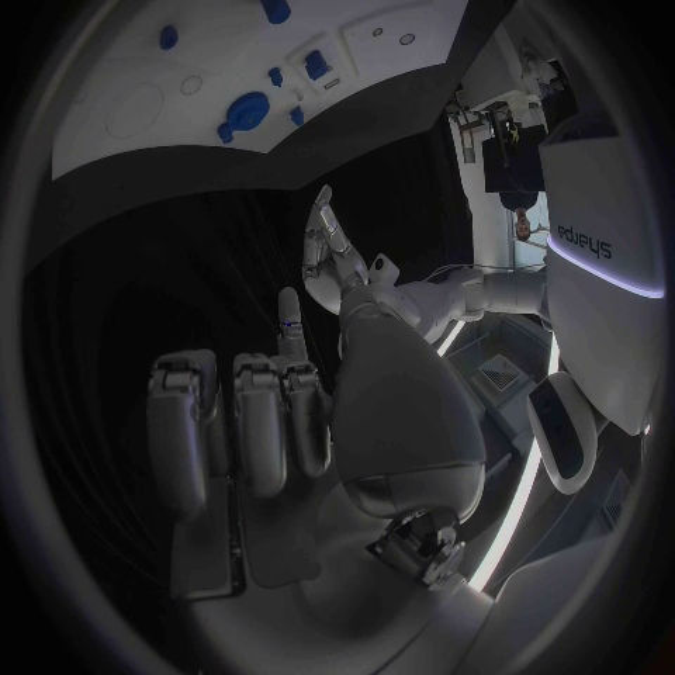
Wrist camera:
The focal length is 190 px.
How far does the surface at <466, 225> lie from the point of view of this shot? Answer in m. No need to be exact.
1.4 m
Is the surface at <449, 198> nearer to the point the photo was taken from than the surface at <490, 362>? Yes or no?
Yes
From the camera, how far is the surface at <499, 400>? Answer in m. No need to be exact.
1.8 m
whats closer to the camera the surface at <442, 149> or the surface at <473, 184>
The surface at <442, 149>
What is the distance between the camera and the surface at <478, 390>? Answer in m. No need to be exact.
2.0 m
